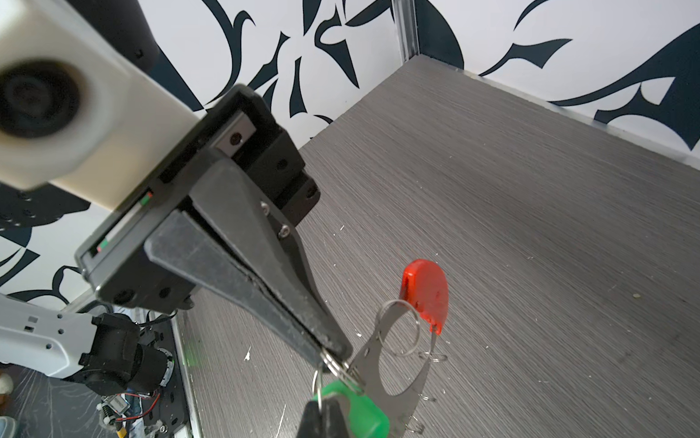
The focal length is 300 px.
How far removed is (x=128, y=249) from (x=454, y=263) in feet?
1.310

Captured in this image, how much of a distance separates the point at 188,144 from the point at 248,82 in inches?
22.16

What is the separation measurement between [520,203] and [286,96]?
50.1 centimetres

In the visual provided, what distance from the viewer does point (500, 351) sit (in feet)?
1.167

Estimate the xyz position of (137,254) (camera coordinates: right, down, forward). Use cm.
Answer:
(-8.1, 1.3, 10.7)

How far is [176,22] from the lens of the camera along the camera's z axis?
505mm

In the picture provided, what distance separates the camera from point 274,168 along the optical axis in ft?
0.485

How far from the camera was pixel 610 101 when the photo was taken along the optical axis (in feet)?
1.610

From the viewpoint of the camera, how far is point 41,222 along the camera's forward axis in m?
0.169

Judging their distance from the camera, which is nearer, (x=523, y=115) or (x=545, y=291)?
(x=545, y=291)

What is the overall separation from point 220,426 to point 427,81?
27.50 inches

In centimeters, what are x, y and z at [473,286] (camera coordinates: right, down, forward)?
(16.0, 8.5, 40.6)

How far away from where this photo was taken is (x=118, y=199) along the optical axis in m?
0.115

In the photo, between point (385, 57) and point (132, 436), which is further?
point (385, 57)

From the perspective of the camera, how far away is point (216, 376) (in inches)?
17.23

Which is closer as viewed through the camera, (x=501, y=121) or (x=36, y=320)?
(x=36, y=320)

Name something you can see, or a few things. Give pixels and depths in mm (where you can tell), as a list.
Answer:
- red tag (424, 291): 148 mm
- keys (367, 420)
- keyring (373, 346)

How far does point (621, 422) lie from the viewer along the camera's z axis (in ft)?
0.974
